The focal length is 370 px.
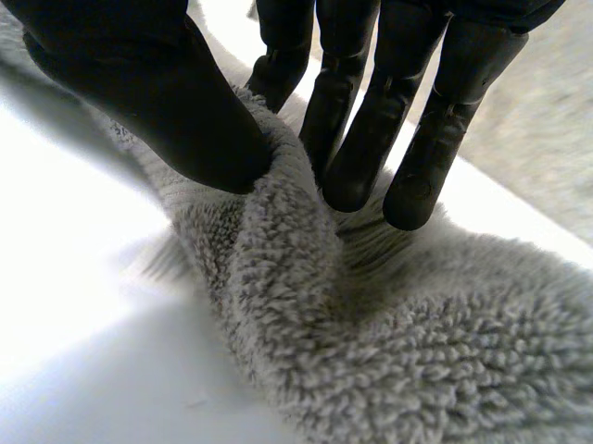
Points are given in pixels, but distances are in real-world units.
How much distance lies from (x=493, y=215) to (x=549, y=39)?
284mm

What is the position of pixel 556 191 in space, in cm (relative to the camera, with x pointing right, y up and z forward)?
(39.9, 4.2, 54.8)

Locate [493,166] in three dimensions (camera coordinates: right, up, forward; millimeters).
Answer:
(330, 87, 597)

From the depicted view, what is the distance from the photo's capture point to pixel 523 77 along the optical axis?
554mm

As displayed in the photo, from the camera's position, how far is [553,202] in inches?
21.72

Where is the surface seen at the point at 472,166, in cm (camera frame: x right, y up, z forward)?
(30.3, 9.0, 61.5)

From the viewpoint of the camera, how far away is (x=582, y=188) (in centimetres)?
52.8

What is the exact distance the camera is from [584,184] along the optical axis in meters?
0.53

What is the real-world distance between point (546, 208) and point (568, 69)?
203mm

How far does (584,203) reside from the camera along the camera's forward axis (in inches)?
20.82

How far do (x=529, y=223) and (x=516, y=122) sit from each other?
168 mm

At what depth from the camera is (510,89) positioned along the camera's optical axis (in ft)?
1.86

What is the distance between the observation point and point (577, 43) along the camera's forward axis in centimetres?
51.0

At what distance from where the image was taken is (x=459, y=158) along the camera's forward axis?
62.2cm

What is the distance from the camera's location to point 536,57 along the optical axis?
1.775ft
